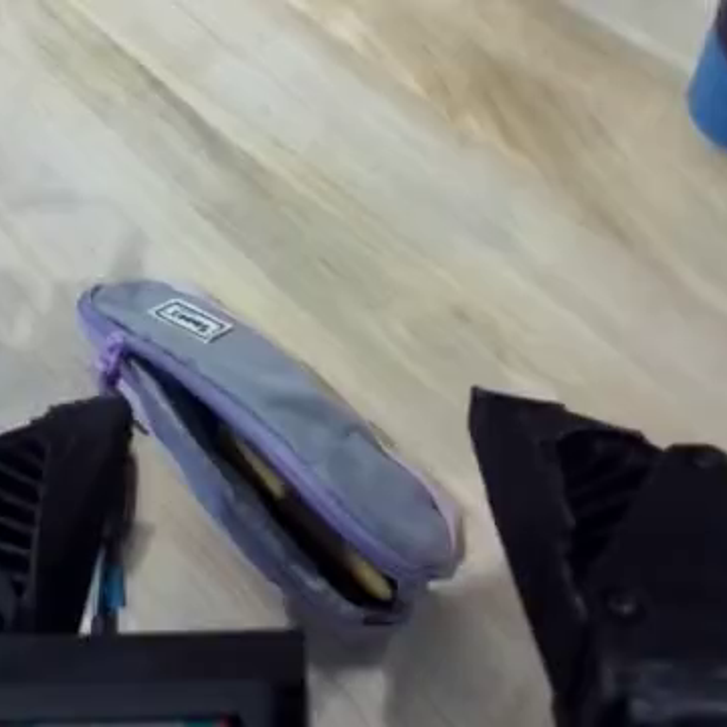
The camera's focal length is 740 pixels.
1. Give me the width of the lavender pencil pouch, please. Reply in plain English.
Around 3.0 inches, I'd say.
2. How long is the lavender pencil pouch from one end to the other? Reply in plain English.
I'd put the lavender pencil pouch at 8.4 inches.
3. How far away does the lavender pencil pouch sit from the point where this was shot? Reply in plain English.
The camera is 11.0 inches from the lavender pencil pouch.
